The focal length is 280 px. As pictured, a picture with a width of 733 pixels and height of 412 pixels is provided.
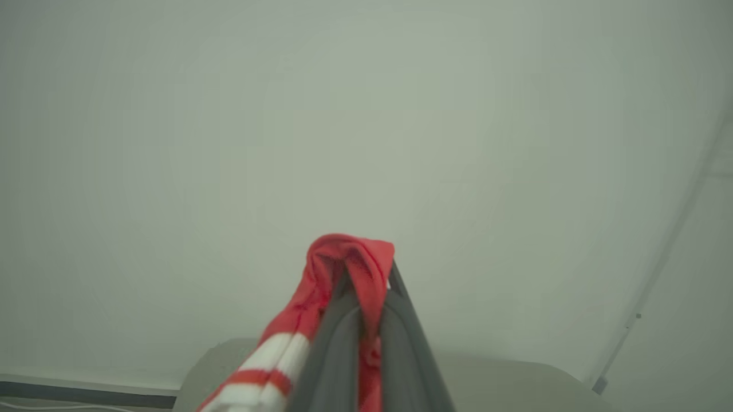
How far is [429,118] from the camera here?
64.3 centimetres

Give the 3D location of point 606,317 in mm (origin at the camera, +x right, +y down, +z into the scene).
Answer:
(722, 263, 812)

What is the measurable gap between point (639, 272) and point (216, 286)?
3.751ft

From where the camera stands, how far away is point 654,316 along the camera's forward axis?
760mm

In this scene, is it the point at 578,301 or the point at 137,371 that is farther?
the point at 578,301

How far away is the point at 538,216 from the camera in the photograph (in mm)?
743

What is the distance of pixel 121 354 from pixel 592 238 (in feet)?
4.193

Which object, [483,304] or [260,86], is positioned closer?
[260,86]

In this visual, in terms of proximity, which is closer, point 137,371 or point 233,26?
point 233,26

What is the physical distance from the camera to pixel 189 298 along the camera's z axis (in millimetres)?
675

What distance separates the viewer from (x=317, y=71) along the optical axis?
1.917 ft

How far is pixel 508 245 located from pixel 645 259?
15.95 inches

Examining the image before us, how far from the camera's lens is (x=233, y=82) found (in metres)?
0.566

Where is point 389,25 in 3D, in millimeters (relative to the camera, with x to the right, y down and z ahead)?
(55, -423, 578)

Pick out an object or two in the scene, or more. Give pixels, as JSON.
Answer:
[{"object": "cloth", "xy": [349, 257]}]

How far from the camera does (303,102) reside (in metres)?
0.598

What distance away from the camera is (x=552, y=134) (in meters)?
0.690

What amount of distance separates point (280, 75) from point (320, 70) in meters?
0.082
